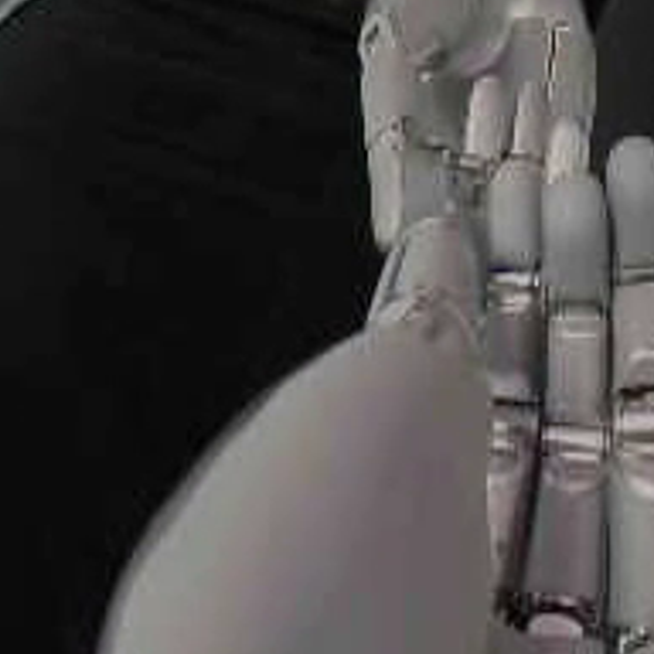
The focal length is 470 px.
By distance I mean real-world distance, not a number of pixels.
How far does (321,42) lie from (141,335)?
98.1 cm

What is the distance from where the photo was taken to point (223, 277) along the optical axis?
0.948 meters

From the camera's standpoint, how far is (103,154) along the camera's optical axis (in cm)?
106.9

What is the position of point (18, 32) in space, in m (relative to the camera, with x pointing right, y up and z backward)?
(-1.102, 0.824, -1.301)

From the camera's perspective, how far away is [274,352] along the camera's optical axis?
88.7cm

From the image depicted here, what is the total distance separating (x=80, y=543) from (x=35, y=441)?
18.4cm

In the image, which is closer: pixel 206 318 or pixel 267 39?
pixel 206 318

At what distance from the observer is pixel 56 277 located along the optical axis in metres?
0.897

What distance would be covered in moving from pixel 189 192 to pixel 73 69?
0.624 m

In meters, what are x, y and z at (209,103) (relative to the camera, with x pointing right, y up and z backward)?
(-0.328, 0.490, -1.192)

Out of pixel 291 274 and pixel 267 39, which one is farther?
pixel 267 39

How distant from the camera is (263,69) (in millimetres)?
1289

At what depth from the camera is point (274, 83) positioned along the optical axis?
4.141 feet

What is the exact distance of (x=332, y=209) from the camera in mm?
1066

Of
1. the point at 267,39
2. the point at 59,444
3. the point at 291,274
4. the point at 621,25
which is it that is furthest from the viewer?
the point at 267,39

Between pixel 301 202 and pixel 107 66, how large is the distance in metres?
0.754

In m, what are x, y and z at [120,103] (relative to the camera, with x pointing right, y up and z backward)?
(-0.580, 0.495, -1.162)

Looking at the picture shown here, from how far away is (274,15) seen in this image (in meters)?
1.443

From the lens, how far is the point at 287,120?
3.905 ft

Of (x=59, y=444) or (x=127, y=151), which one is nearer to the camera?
(x=59, y=444)

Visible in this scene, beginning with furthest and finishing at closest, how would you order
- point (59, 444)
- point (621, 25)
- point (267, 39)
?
1. point (267, 39)
2. point (59, 444)
3. point (621, 25)

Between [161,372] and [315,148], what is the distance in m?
0.609

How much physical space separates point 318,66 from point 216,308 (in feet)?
2.485
